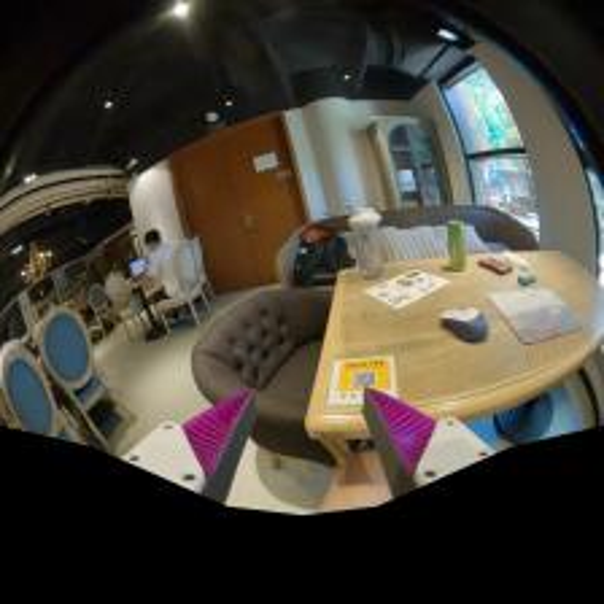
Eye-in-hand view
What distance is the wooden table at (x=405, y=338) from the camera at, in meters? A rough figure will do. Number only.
0.41

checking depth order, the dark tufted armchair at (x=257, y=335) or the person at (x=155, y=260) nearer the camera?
dark tufted armchair

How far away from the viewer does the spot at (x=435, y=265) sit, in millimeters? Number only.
693

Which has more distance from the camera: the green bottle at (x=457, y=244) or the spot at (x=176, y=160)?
spot at (x=176, y=160)

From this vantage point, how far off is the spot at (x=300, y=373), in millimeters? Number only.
788

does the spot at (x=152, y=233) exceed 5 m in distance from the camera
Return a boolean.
False

